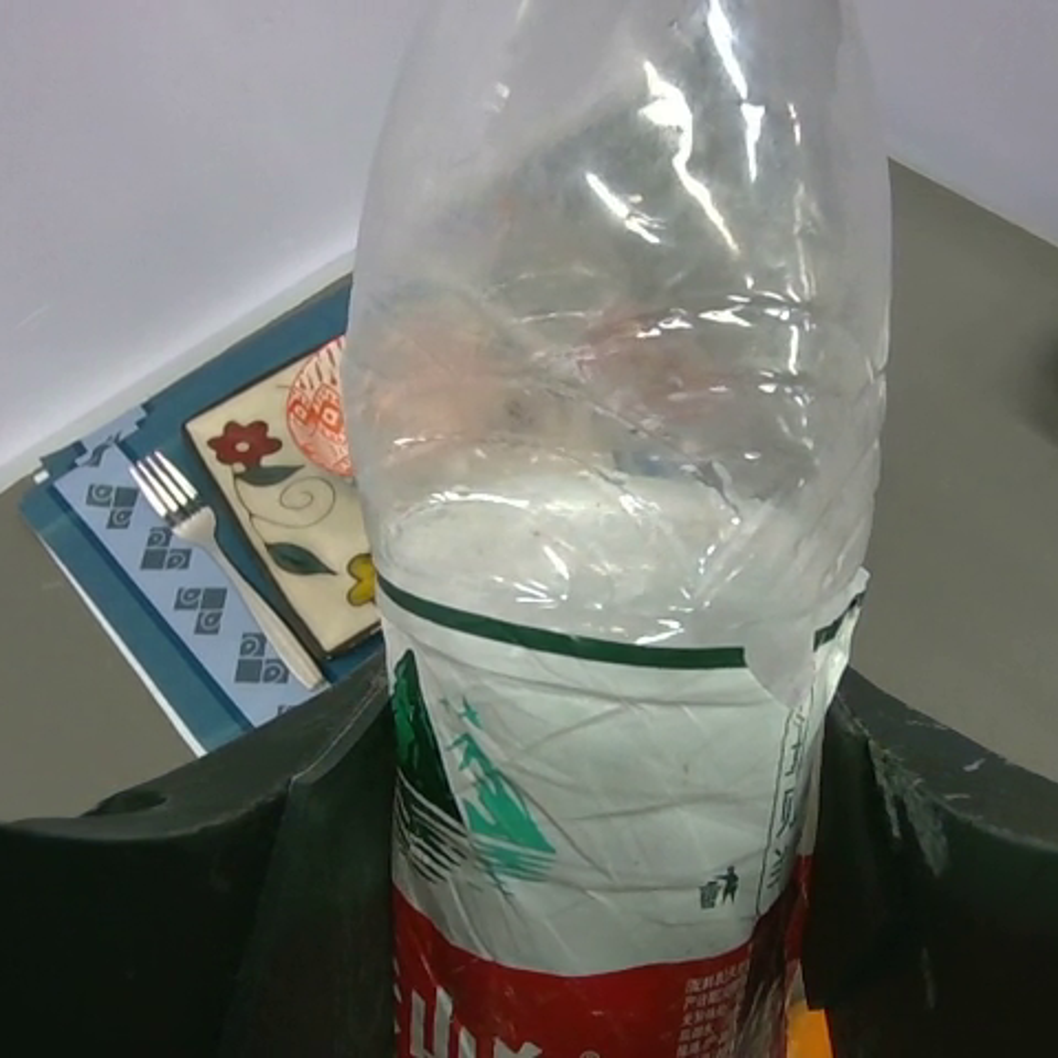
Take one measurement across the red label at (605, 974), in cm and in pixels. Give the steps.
Actual size ≈ 4.8 cm
Opposite edges: (398, 978), (786, 971)
Size in the image = √((786 - 398)² + (978 - 971)²) = 388 px
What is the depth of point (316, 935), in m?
0.081
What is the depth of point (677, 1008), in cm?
8.9
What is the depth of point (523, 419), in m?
0.079
